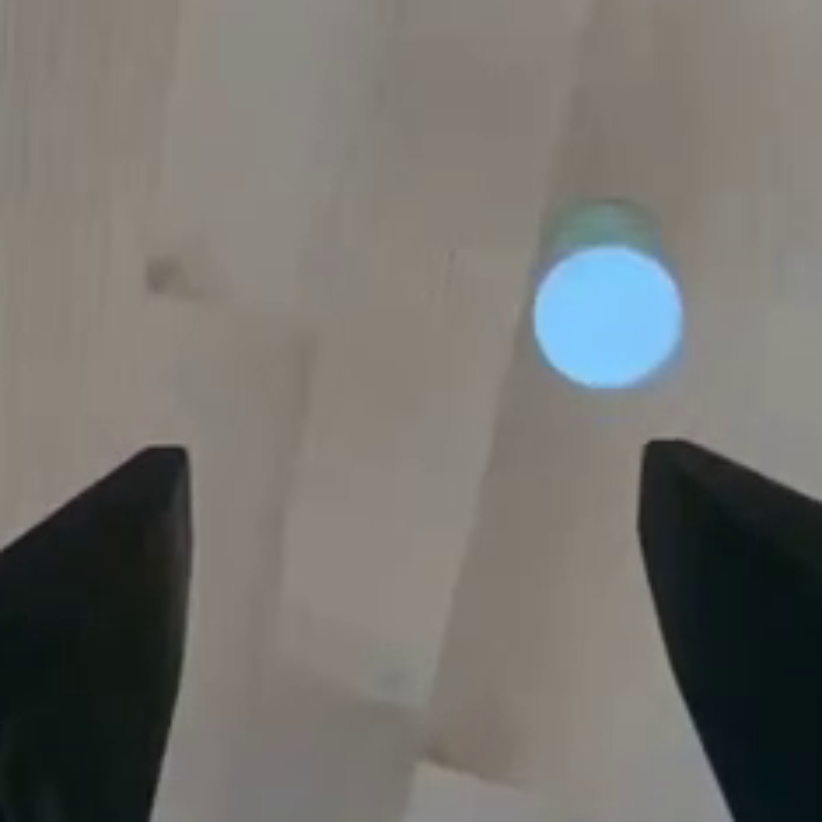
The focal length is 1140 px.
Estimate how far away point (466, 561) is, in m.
0.29
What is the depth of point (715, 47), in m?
0.24
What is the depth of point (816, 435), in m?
0.26
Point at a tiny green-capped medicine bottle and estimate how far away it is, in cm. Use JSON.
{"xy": [613, 316], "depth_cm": 20.2}
